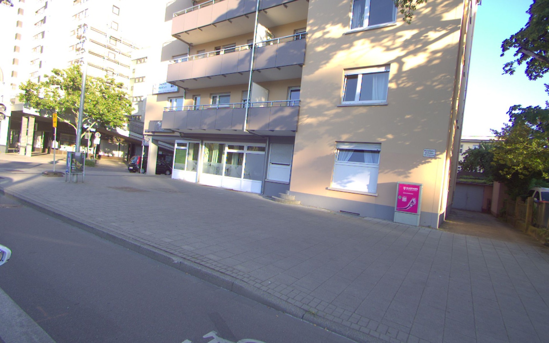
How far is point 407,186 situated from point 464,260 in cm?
373

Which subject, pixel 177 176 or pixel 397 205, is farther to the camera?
pixel 177 176

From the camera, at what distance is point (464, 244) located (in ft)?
23.7

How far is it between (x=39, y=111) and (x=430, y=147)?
1459 inches

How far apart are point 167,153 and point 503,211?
147ft

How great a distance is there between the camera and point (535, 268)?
5.78 m

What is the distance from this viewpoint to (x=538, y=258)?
648 cm

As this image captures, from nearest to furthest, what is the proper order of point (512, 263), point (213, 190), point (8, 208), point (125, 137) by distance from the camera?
point (512, 263), point (8, 208), point (213, 190), point (125, 137)

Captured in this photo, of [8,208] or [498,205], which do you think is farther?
[498,205]

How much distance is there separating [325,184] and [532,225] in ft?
26.9

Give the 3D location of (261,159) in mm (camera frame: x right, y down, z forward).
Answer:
(-754, -1017, 15131)

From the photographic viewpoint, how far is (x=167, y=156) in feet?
171

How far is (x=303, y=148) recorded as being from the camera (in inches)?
469

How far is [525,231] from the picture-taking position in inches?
441

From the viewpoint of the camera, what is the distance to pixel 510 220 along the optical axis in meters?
15.3

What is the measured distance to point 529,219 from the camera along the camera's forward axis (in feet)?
36.3

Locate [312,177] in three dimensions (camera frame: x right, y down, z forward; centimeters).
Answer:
(149, -7, 1163)

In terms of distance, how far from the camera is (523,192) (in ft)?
55.0

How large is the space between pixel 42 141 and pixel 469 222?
53.7 metres

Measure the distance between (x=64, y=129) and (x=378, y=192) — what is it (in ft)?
156

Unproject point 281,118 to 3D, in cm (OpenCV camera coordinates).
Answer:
(24, -256, 1242)

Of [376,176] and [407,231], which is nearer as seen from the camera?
[407,231]

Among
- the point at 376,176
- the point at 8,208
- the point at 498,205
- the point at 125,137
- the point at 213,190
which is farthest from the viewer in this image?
the point at 125,137
